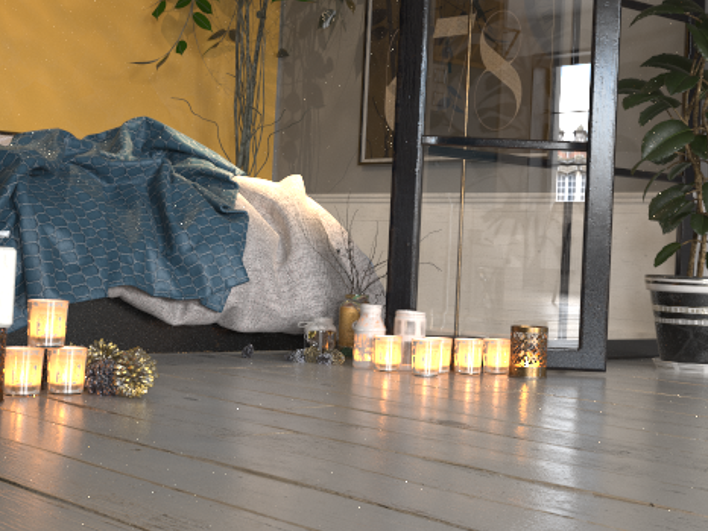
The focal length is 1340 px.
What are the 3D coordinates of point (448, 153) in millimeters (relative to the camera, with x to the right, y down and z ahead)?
(275, -324, 3887)

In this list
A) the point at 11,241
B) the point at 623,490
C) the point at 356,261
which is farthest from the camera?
the point at 356,261

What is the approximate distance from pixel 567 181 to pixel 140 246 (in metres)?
1.22

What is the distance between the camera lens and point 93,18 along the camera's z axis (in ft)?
20.4

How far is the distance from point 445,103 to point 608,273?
68cm

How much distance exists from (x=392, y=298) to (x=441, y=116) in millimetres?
547

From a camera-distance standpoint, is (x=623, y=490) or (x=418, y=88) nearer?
(x=623, y=490)

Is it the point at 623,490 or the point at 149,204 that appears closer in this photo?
the point at 623,490

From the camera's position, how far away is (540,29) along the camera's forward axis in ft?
12.6

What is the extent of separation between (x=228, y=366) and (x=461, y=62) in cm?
109

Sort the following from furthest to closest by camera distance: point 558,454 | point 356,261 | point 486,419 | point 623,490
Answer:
point 356,261 > point 486,419 > point 558,454 > point 623,490

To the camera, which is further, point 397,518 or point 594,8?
point 594,8

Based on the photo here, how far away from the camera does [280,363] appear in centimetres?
386

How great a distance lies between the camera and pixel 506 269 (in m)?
3.86

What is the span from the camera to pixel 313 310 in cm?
412

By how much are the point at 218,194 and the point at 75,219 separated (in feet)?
1.89

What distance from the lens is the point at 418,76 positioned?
153 inches

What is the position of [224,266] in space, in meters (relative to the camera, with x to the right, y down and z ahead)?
(-0.37, 0.00, 3.94)

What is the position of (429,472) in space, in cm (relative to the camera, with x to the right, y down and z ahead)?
(11, 31, 202)

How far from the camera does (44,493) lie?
178 cm

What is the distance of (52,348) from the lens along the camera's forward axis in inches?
112

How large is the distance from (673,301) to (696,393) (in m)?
0.71

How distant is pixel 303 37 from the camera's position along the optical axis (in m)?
6.70
